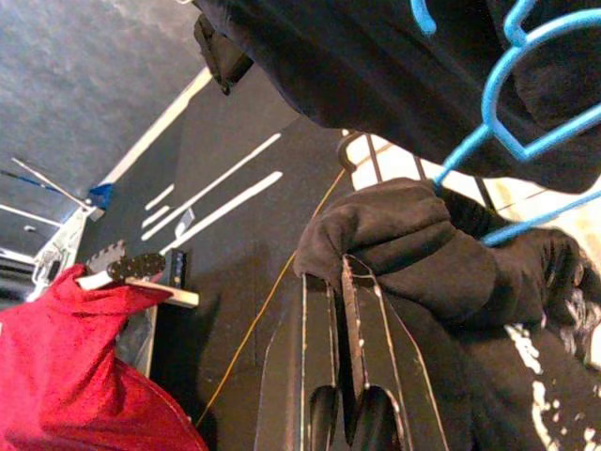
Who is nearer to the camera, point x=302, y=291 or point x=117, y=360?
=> Point x=302, y=291
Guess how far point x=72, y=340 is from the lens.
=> 107.1cm
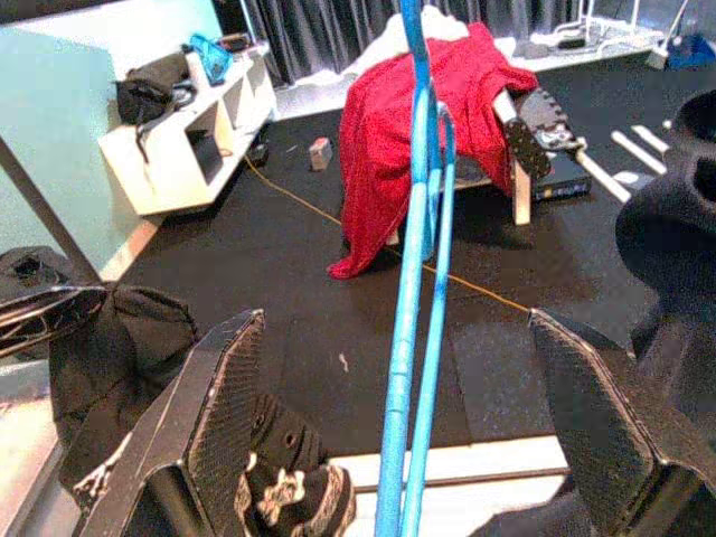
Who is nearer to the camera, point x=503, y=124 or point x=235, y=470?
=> Point x=235, y=470
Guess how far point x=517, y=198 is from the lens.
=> 146.5cm
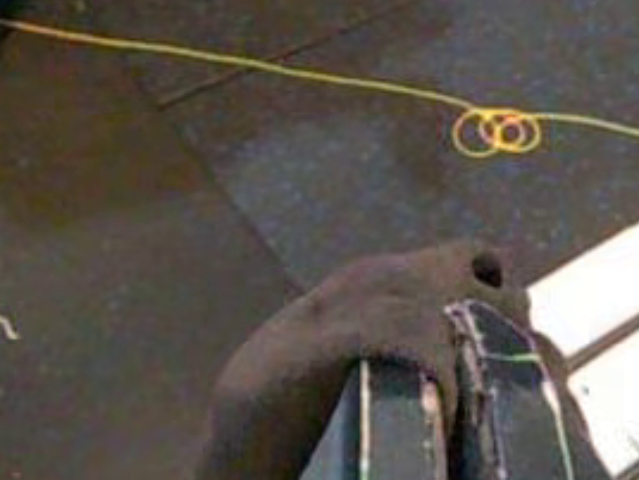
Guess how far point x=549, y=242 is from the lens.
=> 106.5cm
